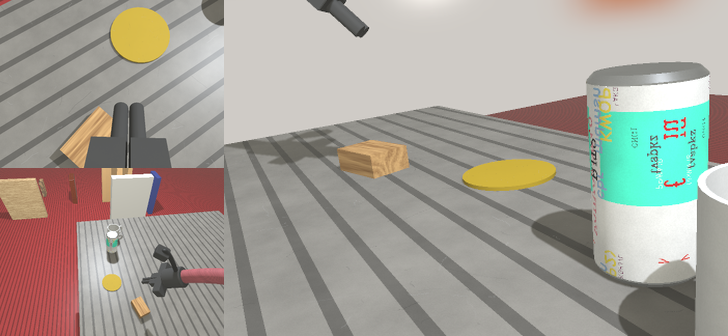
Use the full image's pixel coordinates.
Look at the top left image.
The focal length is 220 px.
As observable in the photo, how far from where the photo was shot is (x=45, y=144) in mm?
327

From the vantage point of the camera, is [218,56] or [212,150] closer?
[212,150]

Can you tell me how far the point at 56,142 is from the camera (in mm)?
327

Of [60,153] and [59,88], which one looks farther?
[59,88]

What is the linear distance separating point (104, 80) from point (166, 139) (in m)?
0.13

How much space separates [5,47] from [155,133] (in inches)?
10.64

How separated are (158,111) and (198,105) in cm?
6.5

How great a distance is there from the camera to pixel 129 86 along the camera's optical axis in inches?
13.69

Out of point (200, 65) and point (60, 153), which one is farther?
point (200, 65)

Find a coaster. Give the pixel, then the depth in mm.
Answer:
(140, 35), 364 mm

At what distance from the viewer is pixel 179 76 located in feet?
1.16

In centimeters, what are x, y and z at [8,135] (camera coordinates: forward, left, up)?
(32.9, 15.0, -7.4)

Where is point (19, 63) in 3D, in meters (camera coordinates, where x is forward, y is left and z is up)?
(0.354, 0.145, 0.032)

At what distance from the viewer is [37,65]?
1.160 feet

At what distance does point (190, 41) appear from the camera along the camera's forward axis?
36.7 centimetres

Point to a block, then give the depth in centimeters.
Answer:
(84, 134), 30.3 centimeters

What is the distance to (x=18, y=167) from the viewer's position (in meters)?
0.32

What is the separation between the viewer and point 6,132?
0.33 meters

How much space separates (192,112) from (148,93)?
0.07 metres
